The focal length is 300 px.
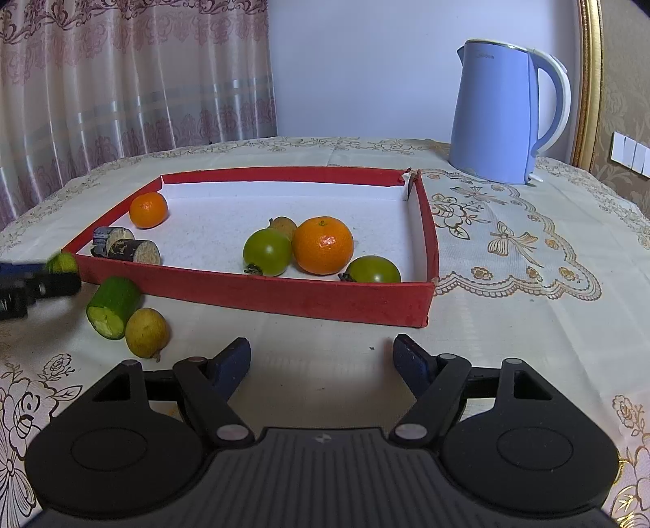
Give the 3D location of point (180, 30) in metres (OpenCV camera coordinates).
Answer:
(-0.492, -0.835, 0.723)

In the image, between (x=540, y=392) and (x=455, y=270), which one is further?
(x=455, y=270)

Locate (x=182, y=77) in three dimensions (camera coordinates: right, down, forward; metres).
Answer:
(-0.497, -0.684, 0.836)

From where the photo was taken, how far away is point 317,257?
0.665 feet

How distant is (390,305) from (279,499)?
5.34 inches

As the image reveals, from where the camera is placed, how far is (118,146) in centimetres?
76.1

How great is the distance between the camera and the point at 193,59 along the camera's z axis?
84.3 centimetres

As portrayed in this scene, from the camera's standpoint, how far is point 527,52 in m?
0.281

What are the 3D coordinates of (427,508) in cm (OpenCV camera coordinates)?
(1.7, 3.8, 3.5)

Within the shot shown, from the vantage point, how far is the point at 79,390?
0.130 metres

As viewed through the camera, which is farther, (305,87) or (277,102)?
(277,102)

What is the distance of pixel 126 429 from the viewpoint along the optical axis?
49 mm

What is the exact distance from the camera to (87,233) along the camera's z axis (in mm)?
238

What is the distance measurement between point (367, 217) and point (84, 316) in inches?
10.47

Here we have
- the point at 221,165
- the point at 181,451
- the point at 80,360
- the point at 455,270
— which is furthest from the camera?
the point at 221,165

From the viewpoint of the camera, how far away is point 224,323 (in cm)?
18.2

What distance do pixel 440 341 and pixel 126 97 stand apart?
109.3cm

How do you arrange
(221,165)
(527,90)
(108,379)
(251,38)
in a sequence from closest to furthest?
(108,379)
(527,90)
(221,165)
(251,38)

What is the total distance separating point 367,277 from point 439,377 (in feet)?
0.313

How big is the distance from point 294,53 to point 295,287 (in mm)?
1255

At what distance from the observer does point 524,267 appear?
21.8cm

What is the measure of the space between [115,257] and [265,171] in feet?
0.621

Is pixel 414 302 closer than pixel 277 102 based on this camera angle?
Yes
